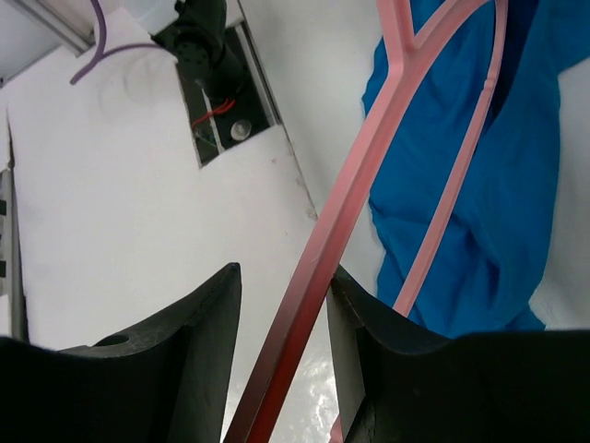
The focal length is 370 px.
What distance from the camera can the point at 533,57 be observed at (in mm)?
331

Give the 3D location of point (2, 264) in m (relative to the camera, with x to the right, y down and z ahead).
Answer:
(-0.478, 0.065, 0.585)

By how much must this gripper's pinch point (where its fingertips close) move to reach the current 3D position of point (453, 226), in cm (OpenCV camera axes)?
(15.1, -1.7, 19.0)

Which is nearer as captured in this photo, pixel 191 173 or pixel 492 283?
pixel 492 283

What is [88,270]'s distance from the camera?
0.525 meters

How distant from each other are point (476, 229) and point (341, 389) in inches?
10.83

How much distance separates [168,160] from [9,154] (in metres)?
0.384

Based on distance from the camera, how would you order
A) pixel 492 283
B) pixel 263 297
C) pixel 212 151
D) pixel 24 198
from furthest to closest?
pixel 24 198 > pixel 212 151 > pixel 263 297 > pixel 492 283

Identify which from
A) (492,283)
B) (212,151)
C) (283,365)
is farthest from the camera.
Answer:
(212,151)

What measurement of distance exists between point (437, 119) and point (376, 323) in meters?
0.327

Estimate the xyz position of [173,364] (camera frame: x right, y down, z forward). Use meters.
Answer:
(-0.023, 0.026, 0.067)

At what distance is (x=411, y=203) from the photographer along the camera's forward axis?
1.188 ft

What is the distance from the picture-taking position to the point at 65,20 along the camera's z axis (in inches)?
25.40

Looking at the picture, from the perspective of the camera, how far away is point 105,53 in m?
0.645

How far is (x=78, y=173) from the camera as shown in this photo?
23.31 inches

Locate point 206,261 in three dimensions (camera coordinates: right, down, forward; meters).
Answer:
(-0.112, 0.047, 0.454)

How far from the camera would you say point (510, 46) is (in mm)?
350

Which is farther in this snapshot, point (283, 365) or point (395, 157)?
point (395, 157)

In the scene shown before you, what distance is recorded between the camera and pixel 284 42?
0.505 meters

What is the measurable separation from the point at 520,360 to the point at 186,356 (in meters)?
0.061

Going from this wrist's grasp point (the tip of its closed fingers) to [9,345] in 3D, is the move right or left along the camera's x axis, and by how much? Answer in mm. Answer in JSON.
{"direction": "left", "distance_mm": 22}

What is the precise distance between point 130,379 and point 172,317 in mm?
41

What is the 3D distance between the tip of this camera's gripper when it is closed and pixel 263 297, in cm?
27.4

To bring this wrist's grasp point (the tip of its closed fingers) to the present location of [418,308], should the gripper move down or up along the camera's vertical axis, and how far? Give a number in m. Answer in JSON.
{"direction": "down", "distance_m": 0.058}

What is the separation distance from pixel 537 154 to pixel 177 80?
495 mm

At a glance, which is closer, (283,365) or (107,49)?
(283,365)

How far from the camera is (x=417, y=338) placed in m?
0.073
